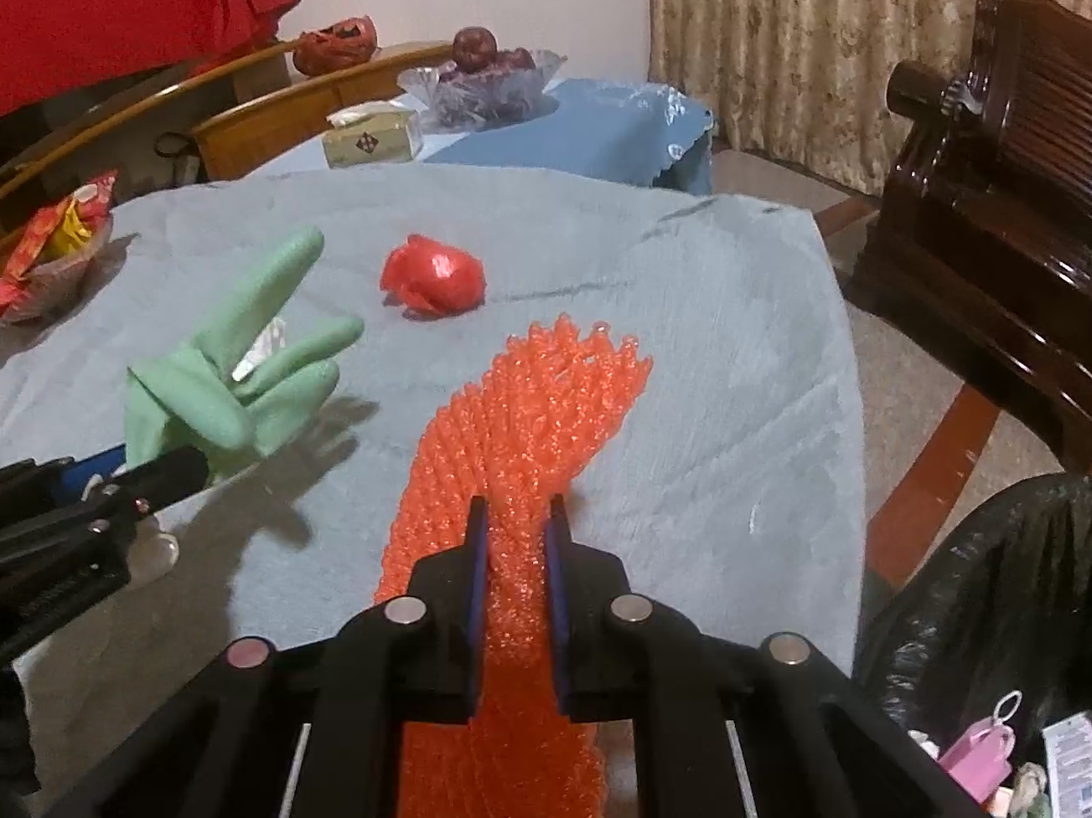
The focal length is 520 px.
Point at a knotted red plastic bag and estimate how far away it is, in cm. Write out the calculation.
Location: (437, 278)
Edges: (422, 312), (446, 244)
Size in the image = √((446 − 422)² + (312 − 244)²) = 72 px
Physical size ≈ 4.5 cm
Depth = focal length × physical size / size in the image = 520 × 4.5 / 72 = 32.5 cm
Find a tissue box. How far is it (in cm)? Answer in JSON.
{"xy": [390, 135], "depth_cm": 58.4}
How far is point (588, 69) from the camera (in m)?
2.016
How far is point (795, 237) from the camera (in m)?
0.353
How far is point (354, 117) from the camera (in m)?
0.591
